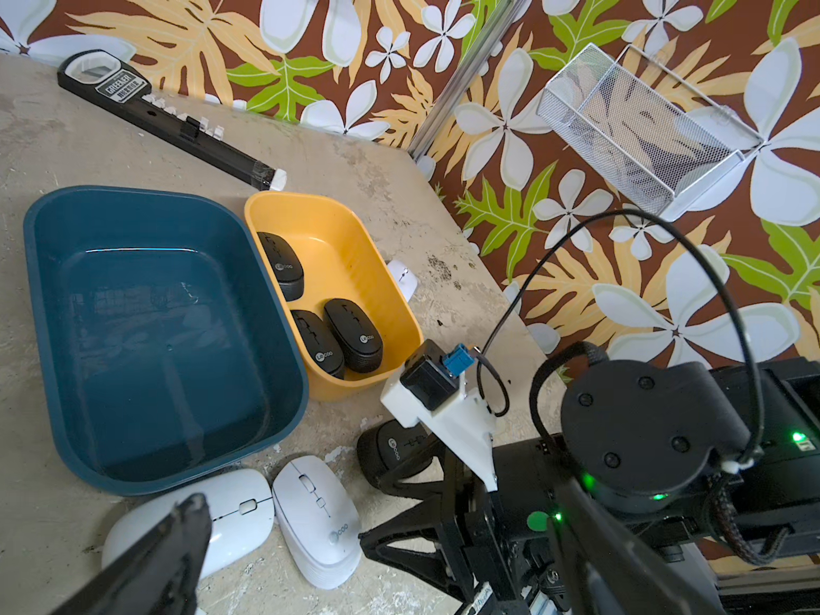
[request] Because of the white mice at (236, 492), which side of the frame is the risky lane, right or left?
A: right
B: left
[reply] B: left
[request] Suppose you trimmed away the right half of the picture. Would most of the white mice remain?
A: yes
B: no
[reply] A: yes
